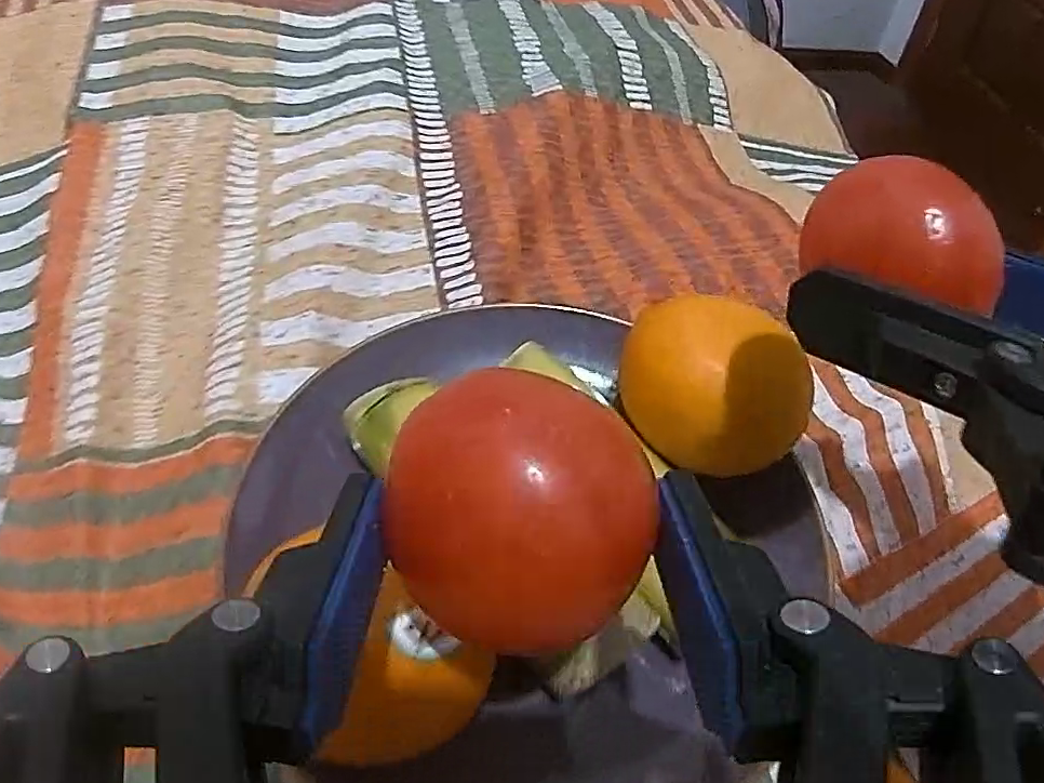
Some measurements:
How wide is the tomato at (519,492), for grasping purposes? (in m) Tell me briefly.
That'd be about 0.045 m.
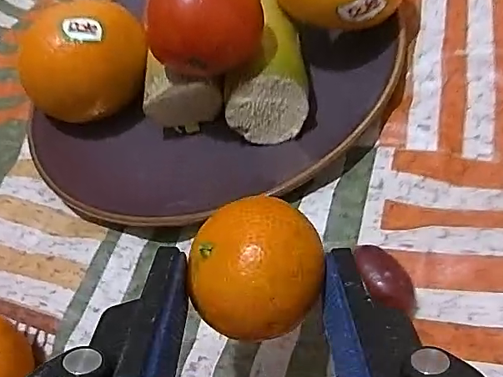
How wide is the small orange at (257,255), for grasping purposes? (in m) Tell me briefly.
That'd be about 0.030 m.
